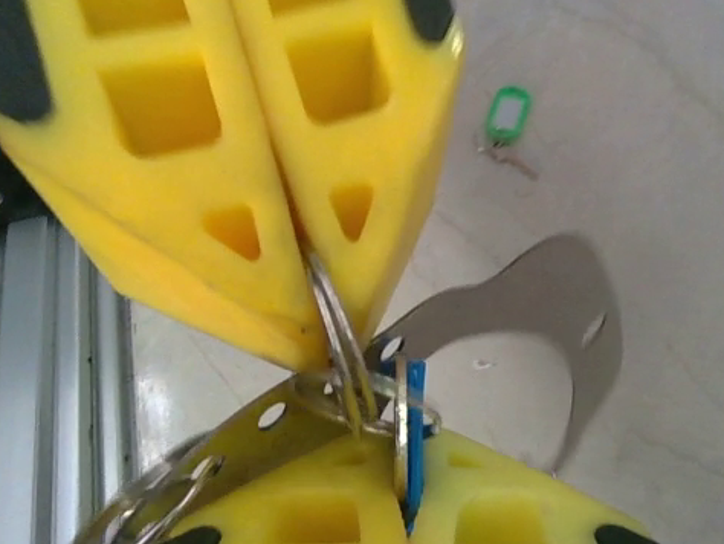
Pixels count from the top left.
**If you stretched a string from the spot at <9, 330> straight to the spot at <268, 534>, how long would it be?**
Straight line: 30.2 centimetres.

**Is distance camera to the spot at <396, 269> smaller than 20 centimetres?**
yes

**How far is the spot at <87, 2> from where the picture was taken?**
The depth is 6.4 centimetres.

